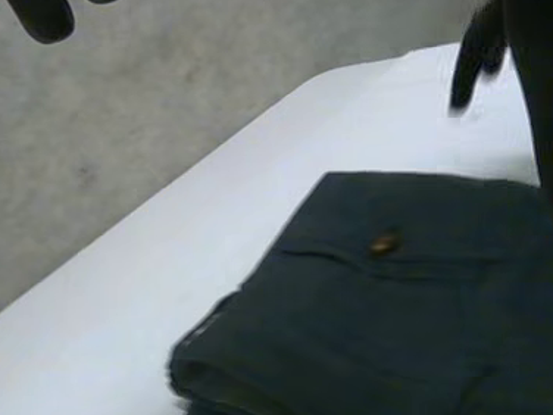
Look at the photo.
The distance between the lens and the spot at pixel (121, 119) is 719 mm.
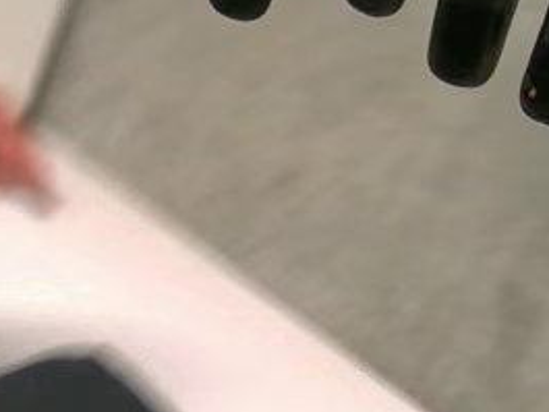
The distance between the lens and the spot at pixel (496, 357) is 622 mm.
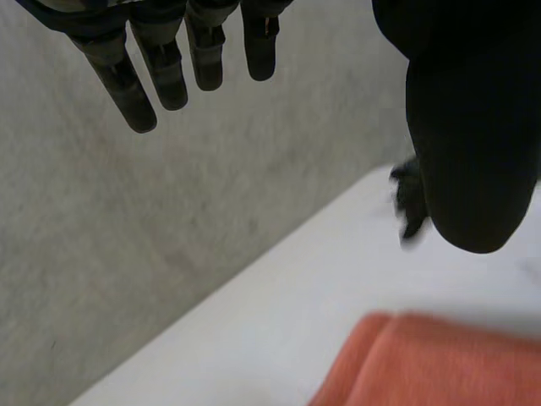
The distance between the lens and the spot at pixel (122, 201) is 605 mm.
